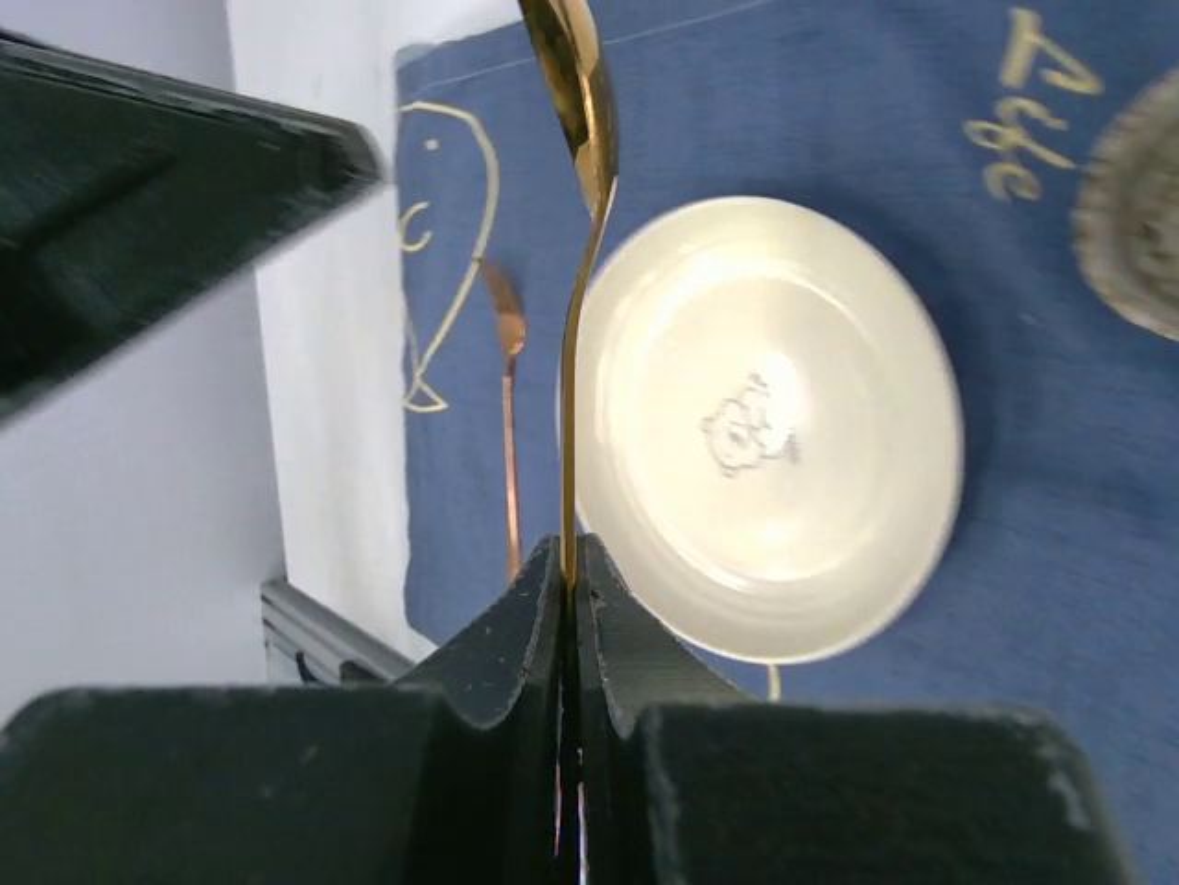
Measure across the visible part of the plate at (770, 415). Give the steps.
Actual size ~ 19.1 cm
Opposite edges: (768, 200), (768, 660)
Size in the image = 660 - 200 = 460 px
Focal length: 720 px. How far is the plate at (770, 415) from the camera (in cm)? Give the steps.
Distance from the camera = focal length * actual size / size in the image = 720 * 19.1 / 460 = 29.9 cm
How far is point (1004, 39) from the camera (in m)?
0.233
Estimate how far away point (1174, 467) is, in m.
0.219
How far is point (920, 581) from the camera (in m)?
0.258
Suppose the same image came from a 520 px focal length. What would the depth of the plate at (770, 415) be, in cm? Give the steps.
Distance from the camera = focal length * actual size / size in the image = 520 * 19.1 / 460 = 21.6 cm
